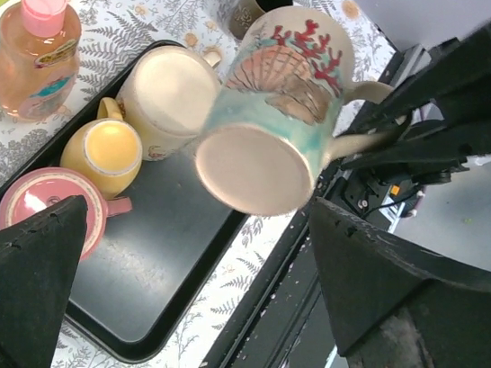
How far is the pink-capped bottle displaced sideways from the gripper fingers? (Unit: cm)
left 11.4cm
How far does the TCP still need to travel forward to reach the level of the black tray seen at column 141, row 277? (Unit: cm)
about 9.9cm
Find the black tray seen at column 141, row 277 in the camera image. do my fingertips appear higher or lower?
higher
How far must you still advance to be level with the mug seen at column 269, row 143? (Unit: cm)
about 5.7cm
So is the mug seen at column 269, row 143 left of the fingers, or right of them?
right
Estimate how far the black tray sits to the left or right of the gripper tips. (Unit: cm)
left 6.7cm
